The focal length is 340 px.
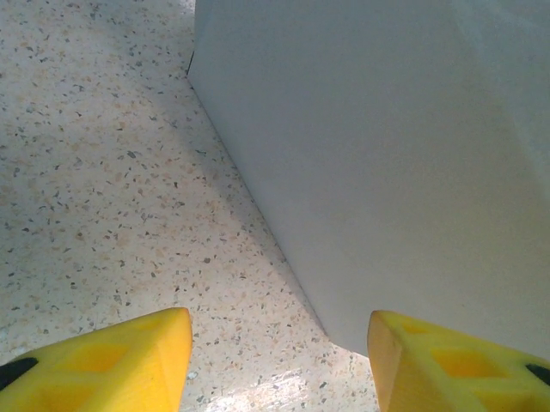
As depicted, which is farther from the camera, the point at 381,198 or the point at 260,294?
the point at 260,294

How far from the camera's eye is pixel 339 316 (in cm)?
19.6

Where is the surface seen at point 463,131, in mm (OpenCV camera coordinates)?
(52, -20, 92)

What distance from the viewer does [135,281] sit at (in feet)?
0.58

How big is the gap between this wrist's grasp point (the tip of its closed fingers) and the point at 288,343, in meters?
0.13

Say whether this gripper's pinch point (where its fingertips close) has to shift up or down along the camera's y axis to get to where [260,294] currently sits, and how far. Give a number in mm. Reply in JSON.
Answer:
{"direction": "down", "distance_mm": 21}

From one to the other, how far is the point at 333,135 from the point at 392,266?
0.06 m

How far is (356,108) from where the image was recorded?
0.385 ft

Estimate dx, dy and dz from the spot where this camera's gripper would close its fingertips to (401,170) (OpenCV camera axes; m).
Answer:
(0.042, -0.046, 0.021)

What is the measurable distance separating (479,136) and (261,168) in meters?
0.12

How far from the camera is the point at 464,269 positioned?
11.2cm

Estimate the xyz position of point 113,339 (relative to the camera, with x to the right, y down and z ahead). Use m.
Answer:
(-0.035, 0.029, 0.072)

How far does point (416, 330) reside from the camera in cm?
7.6

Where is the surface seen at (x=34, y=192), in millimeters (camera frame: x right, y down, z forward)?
(-120, -6, 166)

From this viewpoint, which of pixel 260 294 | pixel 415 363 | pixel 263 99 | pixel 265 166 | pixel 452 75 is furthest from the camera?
pixel 260 294

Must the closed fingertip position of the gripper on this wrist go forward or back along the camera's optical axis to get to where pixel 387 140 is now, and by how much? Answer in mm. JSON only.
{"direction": "forward", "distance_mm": 20}

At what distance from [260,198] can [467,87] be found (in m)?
0.14

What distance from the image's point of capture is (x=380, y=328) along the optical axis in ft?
0.27

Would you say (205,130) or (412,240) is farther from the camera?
(205,130)

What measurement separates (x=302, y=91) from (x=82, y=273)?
0.458 ft

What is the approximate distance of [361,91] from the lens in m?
0.11

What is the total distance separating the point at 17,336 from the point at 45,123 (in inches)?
4.16

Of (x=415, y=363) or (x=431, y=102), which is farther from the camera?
(x=431, y=102)

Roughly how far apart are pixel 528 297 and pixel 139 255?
17.1 cm

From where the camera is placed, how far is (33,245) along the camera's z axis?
0.16m

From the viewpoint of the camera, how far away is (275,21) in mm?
129

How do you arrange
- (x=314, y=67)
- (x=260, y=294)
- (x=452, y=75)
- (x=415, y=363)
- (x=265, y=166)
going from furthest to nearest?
(x=260, y=294) > (x=265, y=166) > (x=314, y=67) > (x=452, y=75) > (x=415, y=363)
